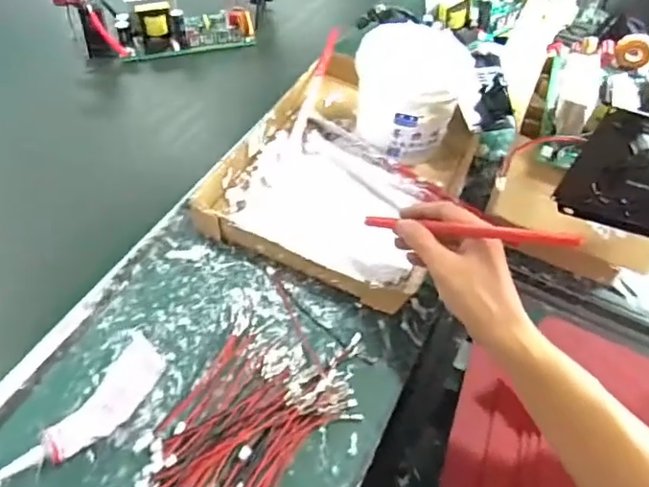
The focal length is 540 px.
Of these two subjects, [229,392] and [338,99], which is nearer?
[229,392]

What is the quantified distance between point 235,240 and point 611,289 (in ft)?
1.242

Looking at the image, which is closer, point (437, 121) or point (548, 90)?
point (548, 90)

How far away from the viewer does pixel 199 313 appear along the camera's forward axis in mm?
508

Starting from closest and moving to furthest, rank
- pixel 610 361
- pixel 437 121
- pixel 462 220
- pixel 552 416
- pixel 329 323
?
pixel 552 416 < pixel 462 220 < pixel 329 323 < pixel 437 121 < pixel 610 361

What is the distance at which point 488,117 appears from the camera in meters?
0.634

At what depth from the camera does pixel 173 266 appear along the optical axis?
533mm

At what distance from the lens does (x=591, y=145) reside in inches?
14.03

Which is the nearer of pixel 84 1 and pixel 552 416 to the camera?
pixel 552 416

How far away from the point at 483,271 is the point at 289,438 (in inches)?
7.76

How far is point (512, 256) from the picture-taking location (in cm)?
56.3

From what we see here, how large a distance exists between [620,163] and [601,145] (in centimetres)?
2.3

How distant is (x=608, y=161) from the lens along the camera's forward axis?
1.193ft

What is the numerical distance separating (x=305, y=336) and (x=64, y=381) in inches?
7.78

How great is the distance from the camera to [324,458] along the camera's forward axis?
0.437 m

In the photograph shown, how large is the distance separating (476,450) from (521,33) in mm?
635

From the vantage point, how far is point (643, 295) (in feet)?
1.894

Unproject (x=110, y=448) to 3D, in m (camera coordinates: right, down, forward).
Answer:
(-0.160, 0.152, 0.435)

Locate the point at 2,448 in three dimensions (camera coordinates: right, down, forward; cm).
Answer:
(-23.9, 15.1, 43.7)

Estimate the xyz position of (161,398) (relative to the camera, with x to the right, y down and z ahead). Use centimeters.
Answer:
(-13.0, 12.3, 46.0)

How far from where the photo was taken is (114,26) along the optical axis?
2.422ft

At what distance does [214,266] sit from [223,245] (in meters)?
0.027

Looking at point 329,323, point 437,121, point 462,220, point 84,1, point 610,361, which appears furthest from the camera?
point 610,361
